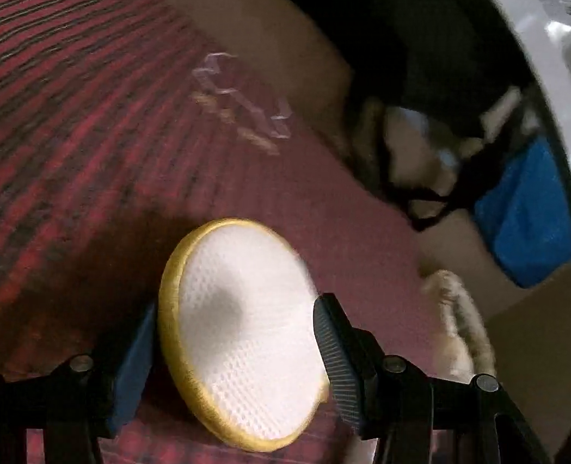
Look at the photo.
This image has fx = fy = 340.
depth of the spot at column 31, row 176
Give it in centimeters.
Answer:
12
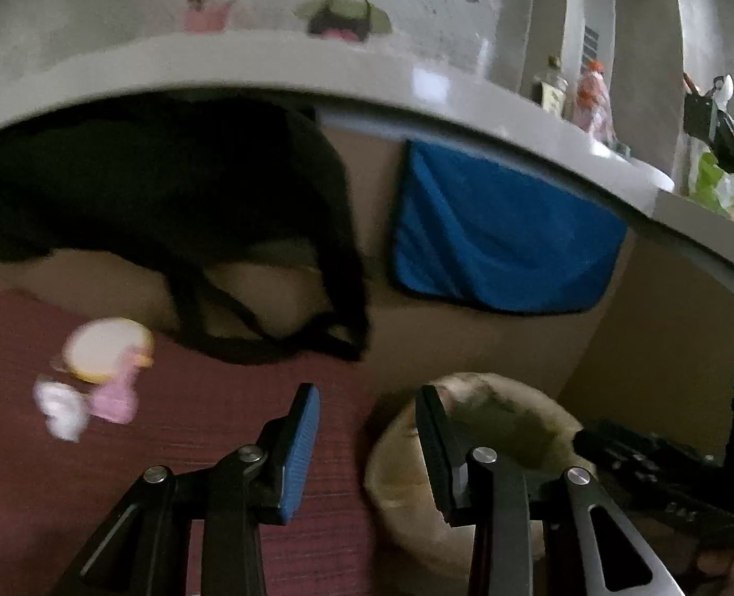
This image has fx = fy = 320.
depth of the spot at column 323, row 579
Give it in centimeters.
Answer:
16
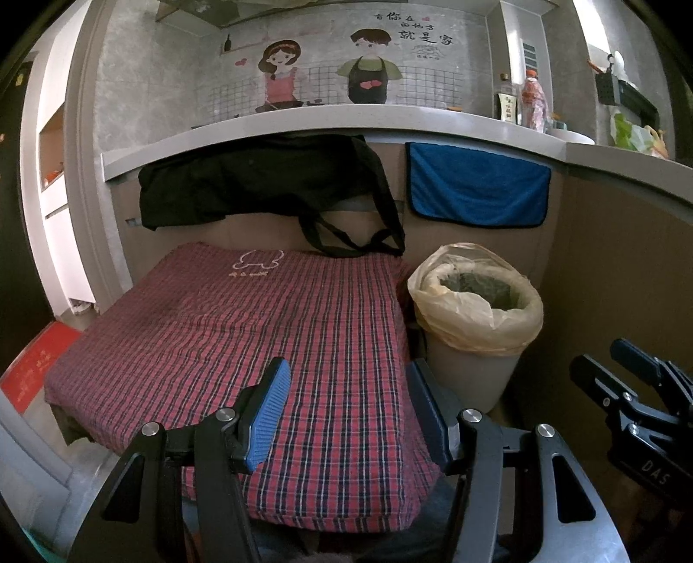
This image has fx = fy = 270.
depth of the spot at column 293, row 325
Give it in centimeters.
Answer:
37
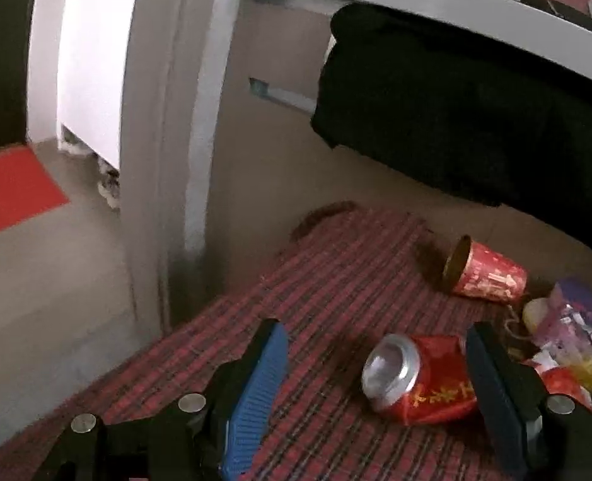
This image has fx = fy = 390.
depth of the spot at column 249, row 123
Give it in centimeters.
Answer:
63
